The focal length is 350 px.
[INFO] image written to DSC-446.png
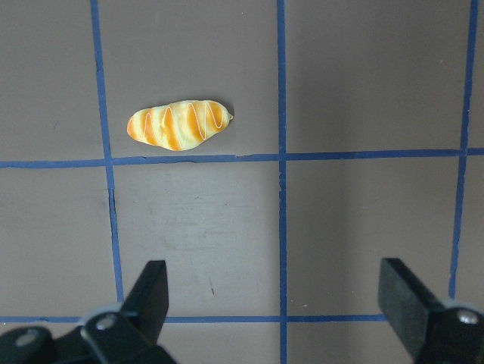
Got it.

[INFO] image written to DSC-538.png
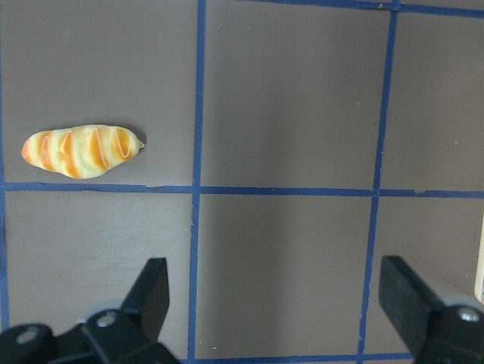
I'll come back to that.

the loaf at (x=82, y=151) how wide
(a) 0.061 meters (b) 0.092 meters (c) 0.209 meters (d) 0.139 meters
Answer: a
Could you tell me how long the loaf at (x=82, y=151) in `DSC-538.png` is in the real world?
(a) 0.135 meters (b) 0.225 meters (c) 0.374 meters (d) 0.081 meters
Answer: a
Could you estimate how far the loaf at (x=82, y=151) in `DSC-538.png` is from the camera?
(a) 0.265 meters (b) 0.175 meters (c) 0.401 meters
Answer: c
